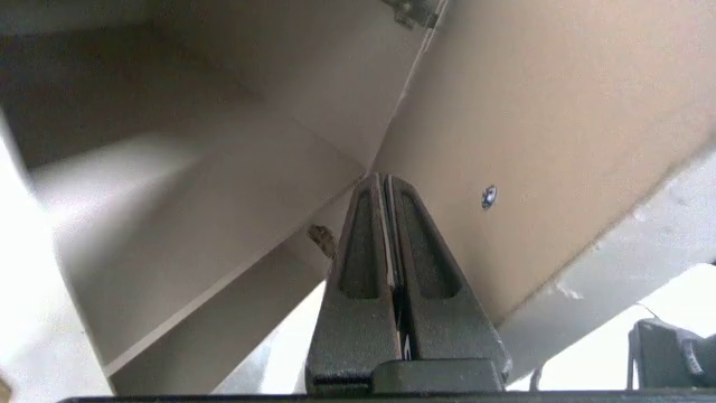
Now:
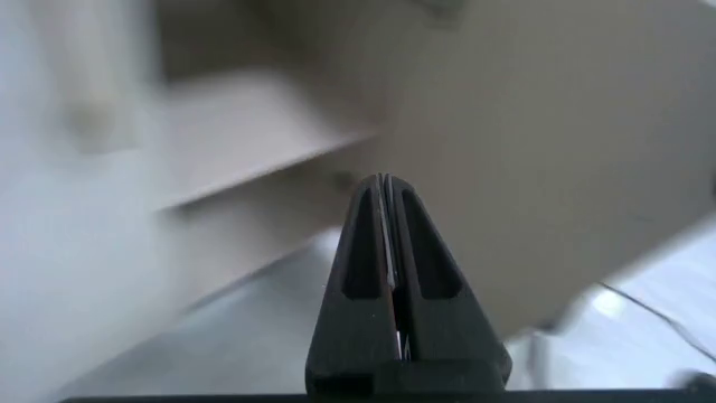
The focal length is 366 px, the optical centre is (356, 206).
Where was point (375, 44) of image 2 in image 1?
[358, 75]
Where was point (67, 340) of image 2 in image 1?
out of view
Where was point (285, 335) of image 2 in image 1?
out of view
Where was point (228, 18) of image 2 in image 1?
[146, 55]
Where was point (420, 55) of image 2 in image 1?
[422, 85]
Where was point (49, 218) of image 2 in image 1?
out of view
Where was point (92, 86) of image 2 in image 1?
out of view
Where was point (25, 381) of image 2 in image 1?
out of view
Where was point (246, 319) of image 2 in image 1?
out of view
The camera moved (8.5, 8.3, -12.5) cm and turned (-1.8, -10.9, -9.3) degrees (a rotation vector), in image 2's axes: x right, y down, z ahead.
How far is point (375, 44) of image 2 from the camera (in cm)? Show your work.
Match in image 1: (358, 75)
Lens distortion: small
Without the rotation = (358, 75) rotated by (1.8, 10.9, 9.3) degrees = (452, 66)
Parallax in x = 452 - 375 = 77 px
Pixels from centre = 452 - 356 = 96 px
Depth = (focal length · move right - pixels from centre · move ahead) / parallax = (366 · 8.5 - 96 · (-12.5)) / 77 = (3111 - (-1200)) / 77 = 4311 / 77 = 56.0 cm
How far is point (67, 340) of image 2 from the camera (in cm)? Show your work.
Match in image 1: out of view, so can't triangulate
Estimated depth ≈ 46.9 cm
